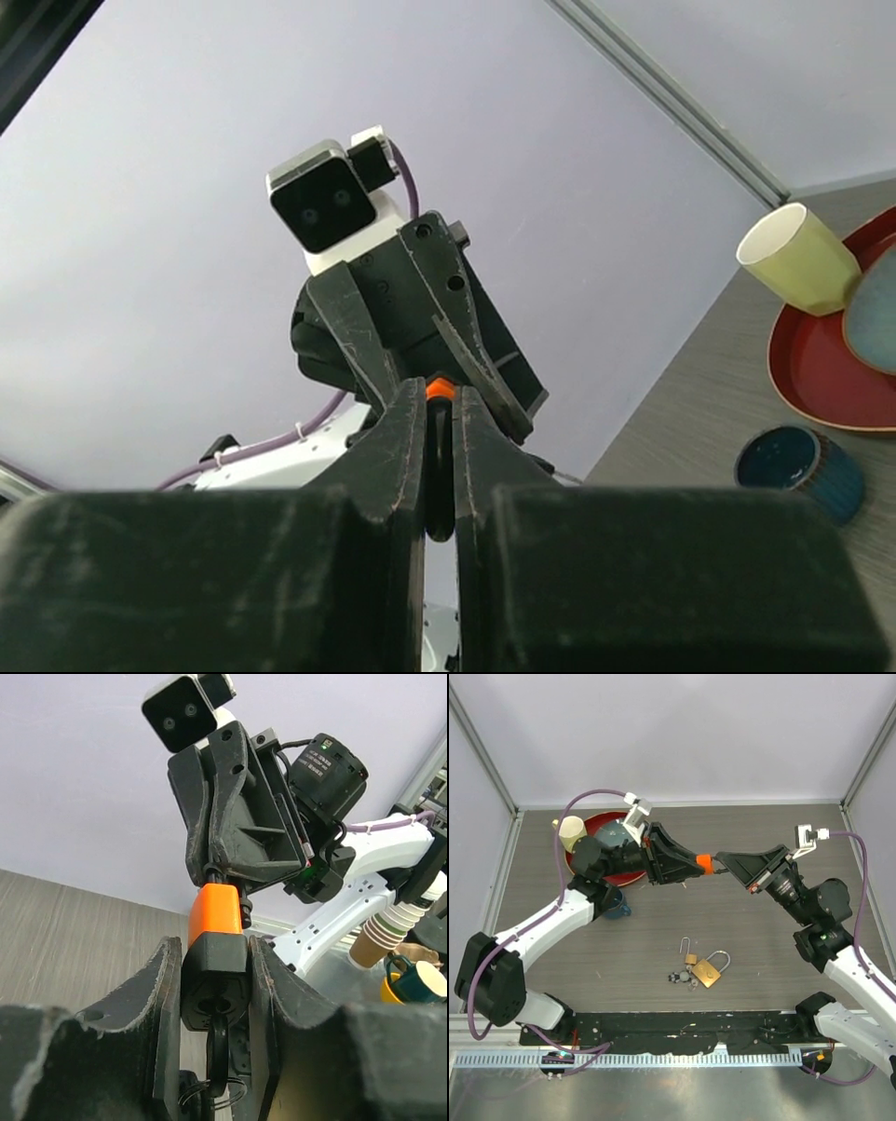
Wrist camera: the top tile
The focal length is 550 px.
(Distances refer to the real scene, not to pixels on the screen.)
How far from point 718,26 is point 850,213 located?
0.963ft

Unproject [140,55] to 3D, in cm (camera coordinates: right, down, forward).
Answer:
(-41.5, -37.6, 72.7)

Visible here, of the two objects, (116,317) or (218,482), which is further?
(116,317)

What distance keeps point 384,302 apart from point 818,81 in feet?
2.275

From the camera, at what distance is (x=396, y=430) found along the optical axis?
0.108m

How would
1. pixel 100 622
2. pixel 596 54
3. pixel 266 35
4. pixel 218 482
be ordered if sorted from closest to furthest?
pixel 100 622 < pixel 218 482 < pixel 266 35 < pixel 596 54

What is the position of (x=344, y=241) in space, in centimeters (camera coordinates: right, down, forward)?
(-5.4, -4.8, 27.9)

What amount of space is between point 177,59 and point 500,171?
0.471m

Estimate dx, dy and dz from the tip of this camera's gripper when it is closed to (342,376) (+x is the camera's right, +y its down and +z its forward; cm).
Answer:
(-6.6, 0.8, 20.2)

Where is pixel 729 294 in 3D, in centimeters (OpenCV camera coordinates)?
(40.9, -5.9, 79.6)

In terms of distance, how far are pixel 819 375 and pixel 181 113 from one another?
84.3 cm

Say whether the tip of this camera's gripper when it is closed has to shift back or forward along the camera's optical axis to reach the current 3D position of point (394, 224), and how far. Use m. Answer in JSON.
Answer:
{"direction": "forward", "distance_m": 0.127}

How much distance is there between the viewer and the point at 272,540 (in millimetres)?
37

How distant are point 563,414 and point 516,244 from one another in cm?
27.7

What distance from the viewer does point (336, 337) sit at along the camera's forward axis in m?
0.237

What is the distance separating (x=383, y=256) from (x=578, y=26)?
73.0cm

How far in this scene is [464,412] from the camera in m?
0.117

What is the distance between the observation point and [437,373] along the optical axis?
248mm

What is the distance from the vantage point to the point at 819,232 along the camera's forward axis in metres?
0.552

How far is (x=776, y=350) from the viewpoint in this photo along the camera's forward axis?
609 millimetres

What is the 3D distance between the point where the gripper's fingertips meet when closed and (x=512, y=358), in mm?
103

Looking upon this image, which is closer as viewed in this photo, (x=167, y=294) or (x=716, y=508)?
(x=716, y=508)

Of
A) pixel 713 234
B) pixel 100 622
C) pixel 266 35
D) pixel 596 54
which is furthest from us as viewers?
pixel 713 234

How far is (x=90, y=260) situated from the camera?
74.4 centimetres

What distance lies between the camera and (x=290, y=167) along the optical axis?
0.852 feet

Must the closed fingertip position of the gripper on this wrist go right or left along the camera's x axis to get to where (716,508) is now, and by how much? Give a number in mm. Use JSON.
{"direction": "right", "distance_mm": 19}

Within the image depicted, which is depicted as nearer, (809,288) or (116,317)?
(809,288)
